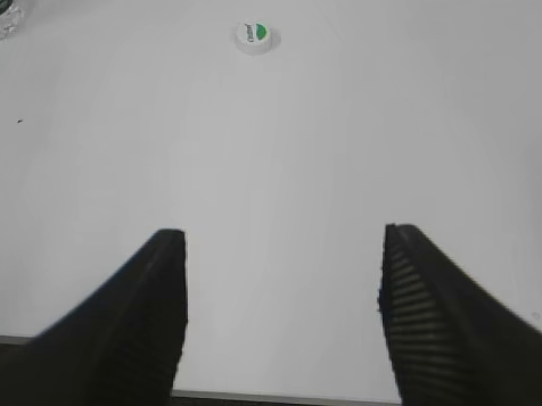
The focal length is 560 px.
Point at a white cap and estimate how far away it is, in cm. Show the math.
Pixel: (253, 38)
Endpoints: (235, 38), (271, 38)
Apparent span = 271 - 235 = 36 px
Physical span ≈ 3.3 cm
Distance from the camera = focal length × physical span / apparent span = 560 × 3.3 / 36 = 51.3 cm
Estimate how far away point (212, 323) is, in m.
0.35
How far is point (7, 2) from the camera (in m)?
0.47
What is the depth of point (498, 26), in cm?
52.6
